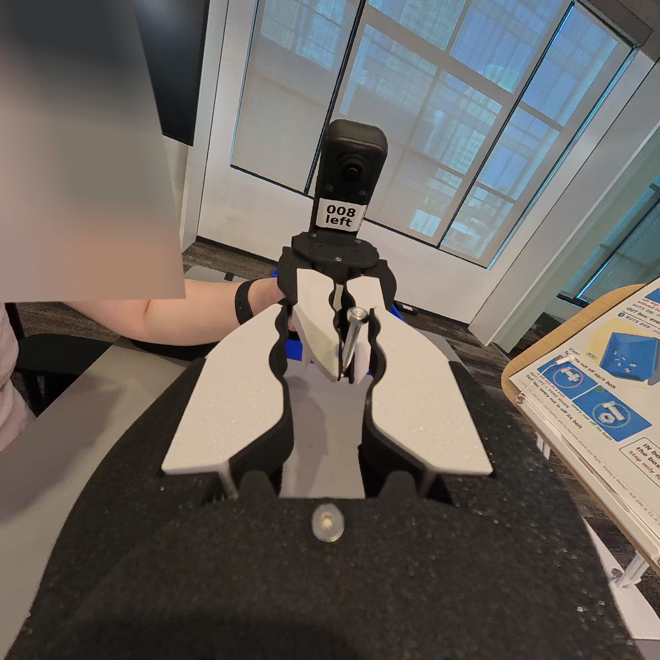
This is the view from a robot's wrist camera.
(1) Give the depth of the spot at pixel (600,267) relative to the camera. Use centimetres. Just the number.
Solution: 342.6
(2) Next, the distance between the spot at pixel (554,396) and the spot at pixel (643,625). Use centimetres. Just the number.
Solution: 27.1
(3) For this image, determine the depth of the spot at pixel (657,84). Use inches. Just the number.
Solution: 90.2
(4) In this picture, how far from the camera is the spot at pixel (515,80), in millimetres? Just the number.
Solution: 2390
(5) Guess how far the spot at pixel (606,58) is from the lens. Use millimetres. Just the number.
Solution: 2367
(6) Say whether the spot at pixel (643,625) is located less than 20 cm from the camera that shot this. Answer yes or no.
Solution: No.
